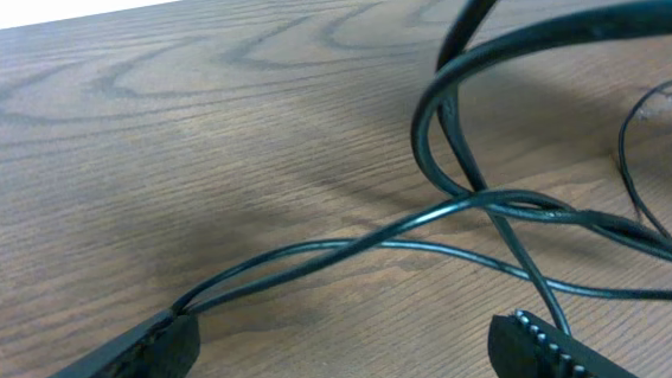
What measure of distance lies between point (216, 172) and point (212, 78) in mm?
101

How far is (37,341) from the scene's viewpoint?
21.9cm

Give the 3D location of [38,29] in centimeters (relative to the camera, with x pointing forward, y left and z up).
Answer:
(35.4, 26.8, 14.4)

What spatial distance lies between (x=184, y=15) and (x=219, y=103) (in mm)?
125

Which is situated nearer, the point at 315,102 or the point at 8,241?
the point at 8,241

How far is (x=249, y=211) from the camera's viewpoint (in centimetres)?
27.7

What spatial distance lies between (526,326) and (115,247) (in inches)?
9.89

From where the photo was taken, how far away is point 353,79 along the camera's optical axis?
0.362 metres

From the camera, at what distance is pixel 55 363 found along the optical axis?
0.702 ft

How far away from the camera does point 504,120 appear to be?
1.164 feet

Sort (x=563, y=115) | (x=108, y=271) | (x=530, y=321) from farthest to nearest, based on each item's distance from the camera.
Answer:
1. (x=563, y=115)
2. (x=108, y=271)
3. (x=530, y=321)

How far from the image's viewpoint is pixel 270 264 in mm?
257

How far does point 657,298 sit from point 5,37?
571 mm

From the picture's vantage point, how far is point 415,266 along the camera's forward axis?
0.878ft

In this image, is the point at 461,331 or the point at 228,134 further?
the point at 228,134

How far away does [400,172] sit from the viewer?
1.017ft

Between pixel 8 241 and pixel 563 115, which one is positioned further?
pixel 563 115

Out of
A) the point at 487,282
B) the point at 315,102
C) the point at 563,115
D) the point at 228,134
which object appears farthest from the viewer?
the point at 563,115

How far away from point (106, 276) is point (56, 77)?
192 millimetres

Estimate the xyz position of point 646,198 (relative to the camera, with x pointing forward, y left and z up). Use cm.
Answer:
(32.2, -26.9, -0.8)

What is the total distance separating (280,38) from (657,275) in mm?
381

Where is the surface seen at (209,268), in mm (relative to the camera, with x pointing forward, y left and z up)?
(252, 83, -52)

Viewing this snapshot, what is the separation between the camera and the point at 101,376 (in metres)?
0.068
